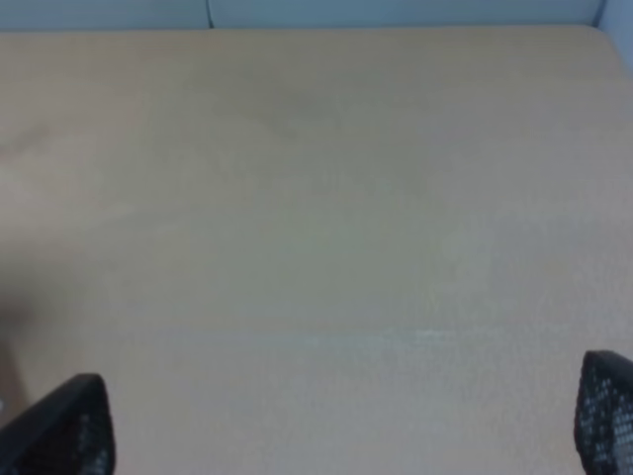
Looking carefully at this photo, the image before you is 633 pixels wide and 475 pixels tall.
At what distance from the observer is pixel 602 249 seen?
0.455 meters

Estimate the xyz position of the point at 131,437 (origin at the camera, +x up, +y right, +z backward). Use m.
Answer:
(-0.118, -0.111, -0.358)

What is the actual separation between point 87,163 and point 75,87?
0.111 metres

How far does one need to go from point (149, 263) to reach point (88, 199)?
88 mm

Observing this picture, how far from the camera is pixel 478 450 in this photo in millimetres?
355

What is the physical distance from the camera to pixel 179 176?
50.2 cm

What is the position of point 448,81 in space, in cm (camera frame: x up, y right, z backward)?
(15.3, 12.7, -59.2)

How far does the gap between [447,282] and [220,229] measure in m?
0.176

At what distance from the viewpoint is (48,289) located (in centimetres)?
42.7

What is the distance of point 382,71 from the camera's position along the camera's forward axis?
0.602m

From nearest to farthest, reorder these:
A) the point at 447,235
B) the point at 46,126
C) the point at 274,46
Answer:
the point at 447,235
the point at 46,126
the point at 274,46

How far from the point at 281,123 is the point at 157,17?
20.7 centimetres

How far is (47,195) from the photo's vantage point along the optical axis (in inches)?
19.10

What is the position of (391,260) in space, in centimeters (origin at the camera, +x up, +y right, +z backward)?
(-1.7, 5.4, -44.7)

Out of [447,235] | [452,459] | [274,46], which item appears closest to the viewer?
[452,459]

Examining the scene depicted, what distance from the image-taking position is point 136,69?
59.7 centimetres

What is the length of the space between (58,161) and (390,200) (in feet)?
0.916

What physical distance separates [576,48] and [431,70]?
15.8 centimetres

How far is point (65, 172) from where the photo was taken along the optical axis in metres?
0.502

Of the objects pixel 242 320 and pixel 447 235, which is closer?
pixel 242 320

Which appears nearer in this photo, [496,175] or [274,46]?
[496,175]

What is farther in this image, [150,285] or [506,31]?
[506,31]

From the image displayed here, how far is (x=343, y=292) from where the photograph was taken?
1.402 ft
